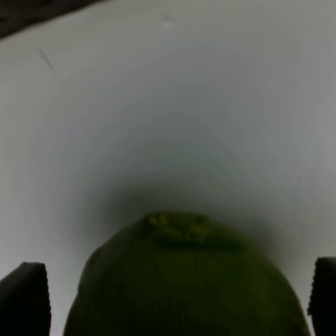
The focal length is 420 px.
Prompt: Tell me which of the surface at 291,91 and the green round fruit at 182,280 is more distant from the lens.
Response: surface at 291,91

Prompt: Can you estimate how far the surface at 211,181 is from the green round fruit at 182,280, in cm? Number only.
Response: 5.4

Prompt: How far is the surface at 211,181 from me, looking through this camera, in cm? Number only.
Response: 14.9

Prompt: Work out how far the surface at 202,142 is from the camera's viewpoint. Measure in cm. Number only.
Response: 14.8

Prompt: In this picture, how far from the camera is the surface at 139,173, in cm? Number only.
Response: 15.0

